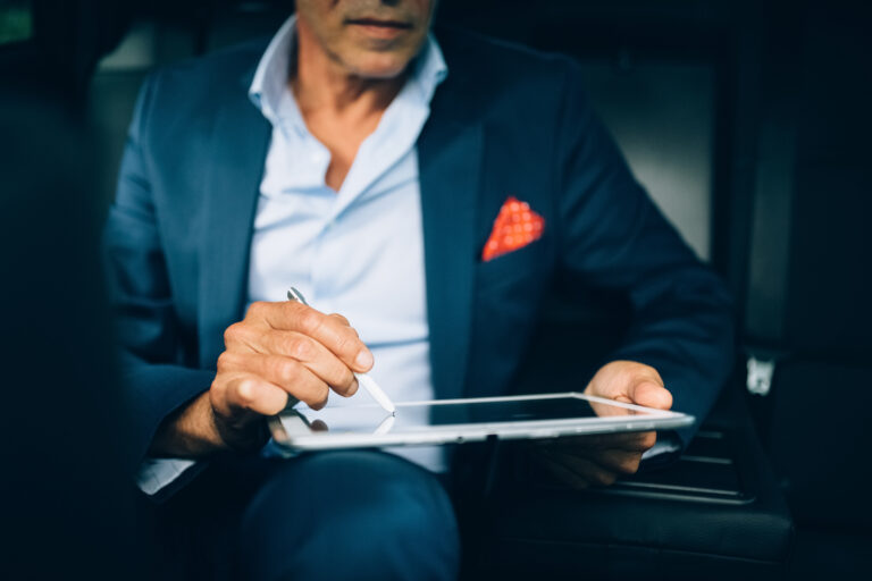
What's the camera depth reading for the light blue dress shirt? Measure in millimeters. Tell me briefly. Answer: The distance from the camera to the light blue dress shirt is 980 mm.
Tell me the distance from the viewpoint to the red pocket square. Measure in millimeters. Tell me briefly. Answer: In camera coordinates, the red pocket square has a depth of 996 mm.
How far away from the viewer does the white tablet near (x=463, y=420) sit? Measure in millimeters. Tell me briefly. Answer: The depth of the white tablet near (x=463, y=420) is 788 mm.
Say the depth of the navy blue suit jacket. Measure in millimeters. Tell me briefly. Answer: From the lens, the navy blue suit jacket is about 972 mm away.
What is the distance between the camera and the spot at (x=871, y=313)? Measure in millimeters. Tell me briefly. Answer: The camera sees the spot at (x=871, y=313) at a depth of 1096 mm.
